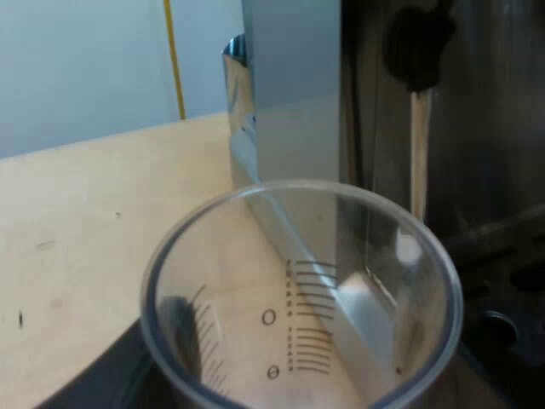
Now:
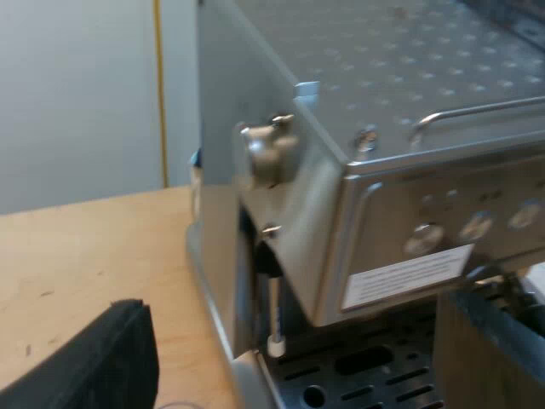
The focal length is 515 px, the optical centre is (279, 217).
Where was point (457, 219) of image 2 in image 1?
out of view
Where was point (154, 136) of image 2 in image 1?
[173, 108]
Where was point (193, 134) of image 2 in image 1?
[217, 102]
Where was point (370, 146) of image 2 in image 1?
out of view
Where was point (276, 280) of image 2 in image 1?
[423, 100]
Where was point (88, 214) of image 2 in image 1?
[97, 152]
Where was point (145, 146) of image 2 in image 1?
[164, 120]
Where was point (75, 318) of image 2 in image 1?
[85, 271]
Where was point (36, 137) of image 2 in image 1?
[39, 117]
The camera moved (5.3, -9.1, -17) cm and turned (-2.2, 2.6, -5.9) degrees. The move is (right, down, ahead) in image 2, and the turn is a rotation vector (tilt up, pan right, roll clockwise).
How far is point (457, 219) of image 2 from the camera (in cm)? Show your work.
In image 1: out of view, so can't triangulate
Depth by eye ≈ 23.8 cm
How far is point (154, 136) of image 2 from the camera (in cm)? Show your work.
In image 1: (173, 108)
Lens distortion: small
With the camera's turn undone = (173, 108) rotated by (2.2, -2.6, 5.9) degrees = (160, 74)
Disparity in y = 74 - 136 = -62 px
Pixels from centre = 74 - 217 = -143 px
Depth = (focal length * move down - pixels from centre * move ahead) / disparity = (515 * (-9.1) - (-143) * (-17)) / (-62) = (-4686.5 - 2431) / (-62) = -7117.5 / (-62) = 114.8 cm
